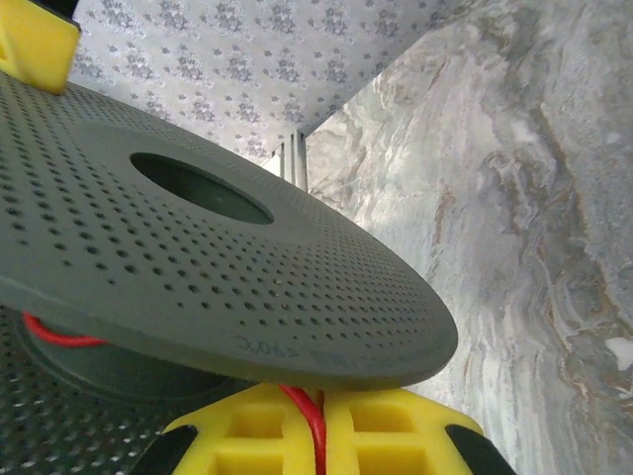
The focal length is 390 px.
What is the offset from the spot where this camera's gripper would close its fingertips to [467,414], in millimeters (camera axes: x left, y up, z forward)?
(-122, -110, 223)

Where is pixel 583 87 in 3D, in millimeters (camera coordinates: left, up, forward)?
(-254, 144, 366)

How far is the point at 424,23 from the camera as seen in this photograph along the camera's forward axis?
25.38 inches

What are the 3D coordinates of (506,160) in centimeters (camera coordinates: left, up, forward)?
(-19.4, 7.9, 39.3)

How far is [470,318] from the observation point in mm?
350

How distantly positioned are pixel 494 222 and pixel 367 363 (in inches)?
13.35

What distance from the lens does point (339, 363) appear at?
2.88 inches

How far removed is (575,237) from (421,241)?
0.492ft

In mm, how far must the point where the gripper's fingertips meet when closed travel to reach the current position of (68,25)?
170

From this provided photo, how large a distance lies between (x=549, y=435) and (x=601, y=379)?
0.175 feet

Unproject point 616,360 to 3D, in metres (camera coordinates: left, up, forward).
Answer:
(-0.204, -0.084, 0.261)

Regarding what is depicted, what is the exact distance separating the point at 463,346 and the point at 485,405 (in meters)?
0.051

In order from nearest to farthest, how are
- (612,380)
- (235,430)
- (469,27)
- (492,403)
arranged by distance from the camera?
(235,430), (612,380), (492,403), (469,27)

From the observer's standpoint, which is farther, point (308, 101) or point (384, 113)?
point (308, 101)

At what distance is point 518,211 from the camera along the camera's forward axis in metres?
0.360

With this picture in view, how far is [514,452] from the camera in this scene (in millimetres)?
281

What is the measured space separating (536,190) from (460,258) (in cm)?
9.3

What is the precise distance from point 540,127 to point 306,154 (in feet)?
1.401

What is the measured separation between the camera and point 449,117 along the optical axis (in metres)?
0.481

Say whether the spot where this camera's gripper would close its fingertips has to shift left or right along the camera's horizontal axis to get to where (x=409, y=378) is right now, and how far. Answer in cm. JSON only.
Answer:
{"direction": "right", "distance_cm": 1.9}

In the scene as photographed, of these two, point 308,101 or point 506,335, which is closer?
point 506,335

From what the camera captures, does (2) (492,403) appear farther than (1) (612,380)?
Yes

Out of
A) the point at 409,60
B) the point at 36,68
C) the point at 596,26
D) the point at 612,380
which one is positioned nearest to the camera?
the point at 36,68

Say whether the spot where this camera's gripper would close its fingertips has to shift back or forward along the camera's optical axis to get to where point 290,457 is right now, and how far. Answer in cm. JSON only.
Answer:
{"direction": "back", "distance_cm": 3.7}

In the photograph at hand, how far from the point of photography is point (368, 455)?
5.9 cm

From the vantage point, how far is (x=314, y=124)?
0.784 metres

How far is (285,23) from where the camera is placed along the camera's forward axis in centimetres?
63.2
